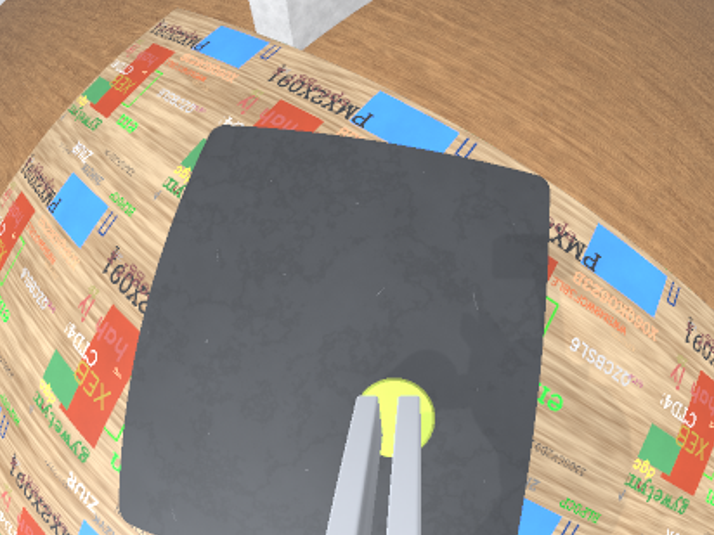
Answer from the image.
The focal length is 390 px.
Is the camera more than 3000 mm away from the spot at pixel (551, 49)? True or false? false
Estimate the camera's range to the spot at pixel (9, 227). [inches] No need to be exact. Somewhere near 12 in.
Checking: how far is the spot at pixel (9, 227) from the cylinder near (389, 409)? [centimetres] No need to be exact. Approximately 43 cm.
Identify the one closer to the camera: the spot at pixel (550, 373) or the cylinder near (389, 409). The nearer one is the cylinder near (389, 409).
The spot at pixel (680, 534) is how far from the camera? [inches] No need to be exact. It's roughly 7 in from the lens.
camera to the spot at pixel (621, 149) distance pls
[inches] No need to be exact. About 41 in from the camera.
